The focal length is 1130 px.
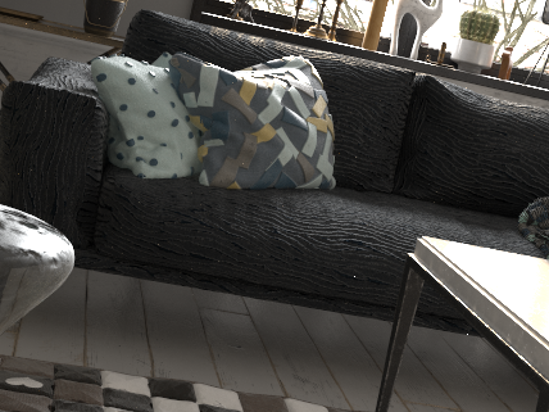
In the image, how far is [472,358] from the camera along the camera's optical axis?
3384mm

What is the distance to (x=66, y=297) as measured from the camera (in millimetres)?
3087

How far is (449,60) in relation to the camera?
185 inches

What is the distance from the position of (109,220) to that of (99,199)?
8 centimetres

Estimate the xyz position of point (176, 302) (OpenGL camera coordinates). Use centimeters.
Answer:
(-28, -27, -327)

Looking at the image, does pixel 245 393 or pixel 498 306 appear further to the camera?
pixel 245 393

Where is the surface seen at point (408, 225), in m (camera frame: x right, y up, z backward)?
(0.35, -0.05, -2.96)

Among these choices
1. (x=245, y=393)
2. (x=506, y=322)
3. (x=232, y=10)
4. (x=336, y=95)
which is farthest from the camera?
(x=232, y=10)

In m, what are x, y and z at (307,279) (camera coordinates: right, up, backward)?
(0.08, -0.17, -2.76)

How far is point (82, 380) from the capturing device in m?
2.44

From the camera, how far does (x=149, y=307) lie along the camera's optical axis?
10.4ft

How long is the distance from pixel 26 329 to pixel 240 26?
1.90 metres

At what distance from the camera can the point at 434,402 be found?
2.91 meters

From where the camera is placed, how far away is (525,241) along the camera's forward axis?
3.09 metres

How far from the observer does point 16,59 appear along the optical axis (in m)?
4.22

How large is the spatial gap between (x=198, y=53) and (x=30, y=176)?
75cm

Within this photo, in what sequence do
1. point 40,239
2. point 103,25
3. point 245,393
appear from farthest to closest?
point 103,25 → point 245,393 → point 40,239

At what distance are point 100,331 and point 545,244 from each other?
1.20 m

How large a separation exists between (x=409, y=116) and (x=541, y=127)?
1.32 ft

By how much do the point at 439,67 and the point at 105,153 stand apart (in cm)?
194

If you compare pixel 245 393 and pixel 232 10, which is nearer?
pixel 245 393

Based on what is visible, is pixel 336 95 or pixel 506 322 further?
pixel 336 95

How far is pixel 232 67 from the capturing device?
127 inches
